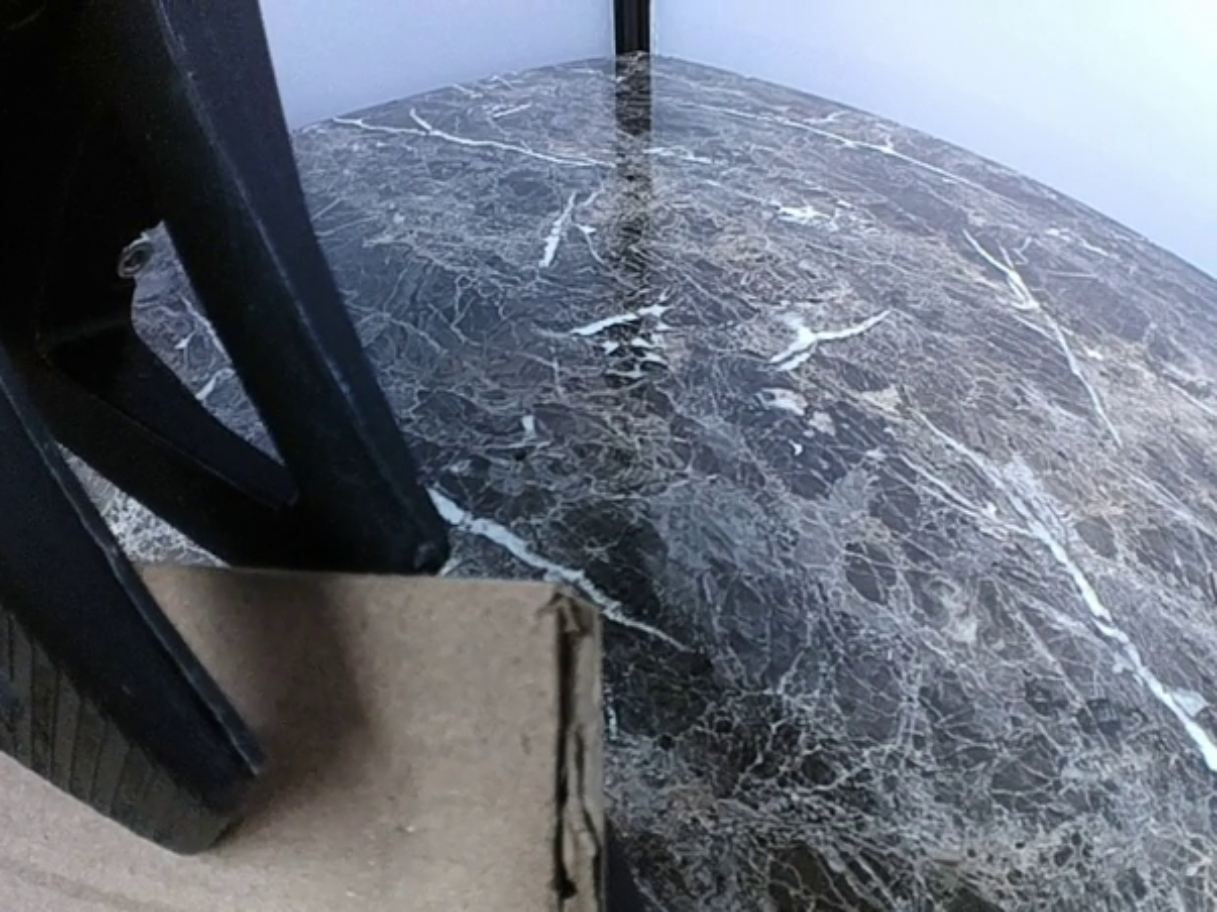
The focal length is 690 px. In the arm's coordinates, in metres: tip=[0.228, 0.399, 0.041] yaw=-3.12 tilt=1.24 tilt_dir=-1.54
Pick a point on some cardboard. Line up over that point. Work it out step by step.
Cardboard: at (372, 767)
Going straight down, the gripper lands at: (554, 837)
Error right in the image ≈ -0.010 m
Error up in the image ≈ -0.011 m (measured parallel to the ground, though from here the point appears above the landing spot)
Image right, in the arm's axes = (cos(yaw), sin(yaw)) = (cos(-3.12), sin(-3.12)) = (-1.000, -0.022)
Image up, in the arm's axes = (-sin(yaw), cos(yaw)) = (0.022, -1.000)
Move = error right * image right + error up * image up = -0.010 * (-1.000, -0.022) + (-0.011) * (0.022, -1.000) = (0.010, 0.011) m
Goal = tip + move = (0.228, 0.399) + (0.010, 0.011) = (0.238, 0.410) m
Length of the move = sqrt(0.010^2 + 0.011^2) = 0.015 m
Lined up already (within 0.02 m)? 0.015 < 0.02, so yes
